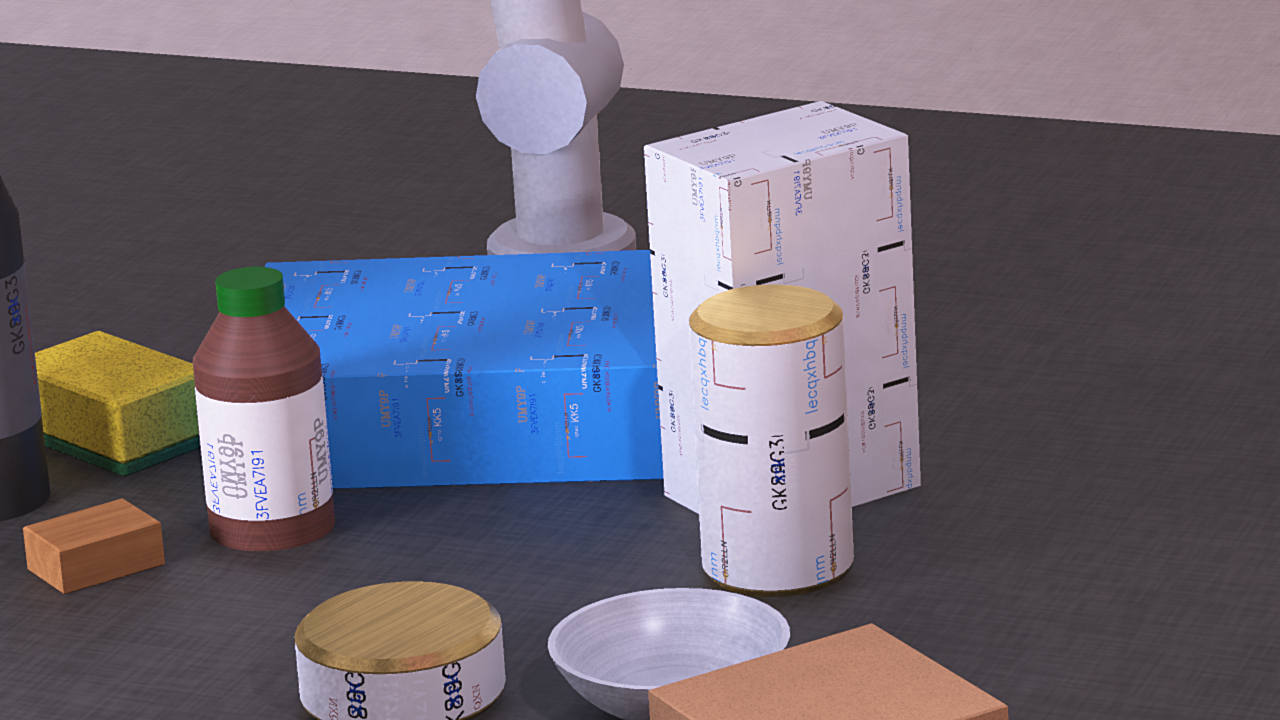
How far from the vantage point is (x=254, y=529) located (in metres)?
1.96

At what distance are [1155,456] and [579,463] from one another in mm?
264

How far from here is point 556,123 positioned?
218.9cm

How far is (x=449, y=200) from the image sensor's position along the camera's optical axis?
241.1cm

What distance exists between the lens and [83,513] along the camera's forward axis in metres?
1.96

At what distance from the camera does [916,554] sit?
1.92 meters

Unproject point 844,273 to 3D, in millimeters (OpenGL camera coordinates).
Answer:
(90, 38, -1933)

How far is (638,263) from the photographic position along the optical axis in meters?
2.13

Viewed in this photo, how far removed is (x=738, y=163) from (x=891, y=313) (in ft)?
0.35

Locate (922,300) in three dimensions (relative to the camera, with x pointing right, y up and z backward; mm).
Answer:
(143, 30, -2220)

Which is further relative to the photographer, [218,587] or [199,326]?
[199,326]

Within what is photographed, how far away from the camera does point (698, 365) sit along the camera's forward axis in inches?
73.35

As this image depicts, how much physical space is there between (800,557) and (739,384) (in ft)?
0.27

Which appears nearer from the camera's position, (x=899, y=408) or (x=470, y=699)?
(x=470, y=699)

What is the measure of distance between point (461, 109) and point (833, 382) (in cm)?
74.6

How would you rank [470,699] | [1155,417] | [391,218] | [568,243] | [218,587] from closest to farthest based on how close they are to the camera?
[470,699]
[218,587]
[1155,417]
[568,243]
[391,218]

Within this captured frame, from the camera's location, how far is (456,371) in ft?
6.58
